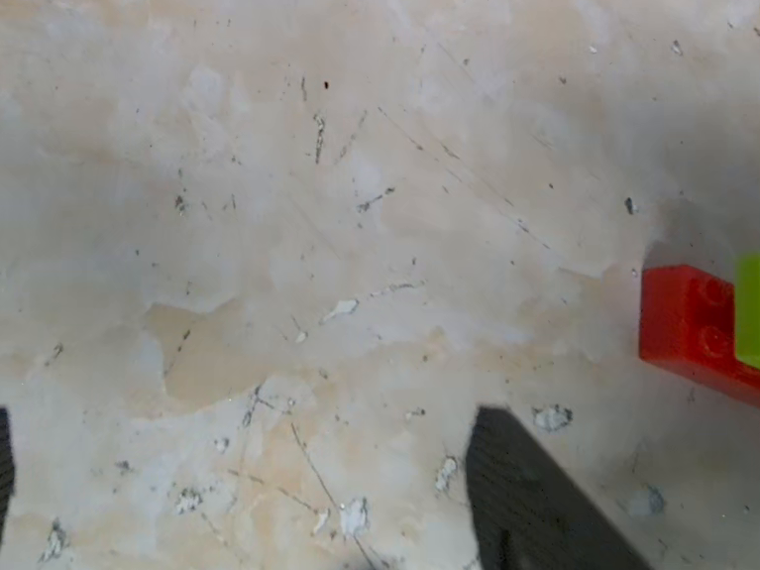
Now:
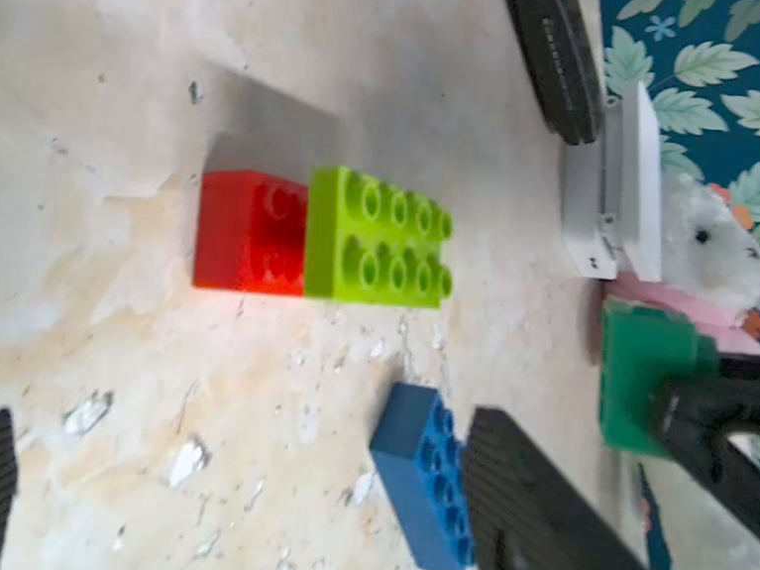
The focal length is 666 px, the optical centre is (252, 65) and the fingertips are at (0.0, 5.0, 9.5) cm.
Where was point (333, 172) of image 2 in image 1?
[756, 259]
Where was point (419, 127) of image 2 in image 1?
out of view
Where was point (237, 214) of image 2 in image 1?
[674, 301]
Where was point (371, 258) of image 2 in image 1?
out of view
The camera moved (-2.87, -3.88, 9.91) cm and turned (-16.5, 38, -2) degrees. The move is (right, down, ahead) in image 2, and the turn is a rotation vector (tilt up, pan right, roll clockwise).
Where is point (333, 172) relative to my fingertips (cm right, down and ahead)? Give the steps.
Match in image 1: (756, 259)
Lens distortion: small
With the camera's turn undone = (756, 259) rotated by (16.5, -38, 2) degrees = (231, 44)
Shift in y = 44 - 172 = -128 px
Pixels from centre = 44 - 65 = -21 px
Depth = (focal length * move down - pixels from centre * move ahead) / shift = (666 * (-3.88) - (-21) * 9.91) / (-128) = (-2584.08 - (-208.11)) / (-128) = -2375.97 / (-128) = 18.6 cm
Right of the camera ~ 2.2 cm
Down from the camera ~ 2.8 cm
From the fingertips = (right, down, depth) - fingertips = (2.2, 2.8, 18.6) - (0.0, 5.0, 9.5) = (2.2, -2.2, 9.1) cm
Would the fingertips close on that exact spot? no
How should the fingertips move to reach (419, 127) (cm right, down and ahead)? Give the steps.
Match in image 1: out of view, so can't triangulate
Depth by eye ~ 32.5 cm
Right of the camera ~ 8.2 cm
Down from the camera ~ 2.8 cm
From the fingertips = (right, down, depth) - fingertips = (8.2, 2.8, 32.5) - (0.0, 5.0, 9.5) = (8.2, -2.2, 23.0) cm
Would the fingertips close on that exact spot? no
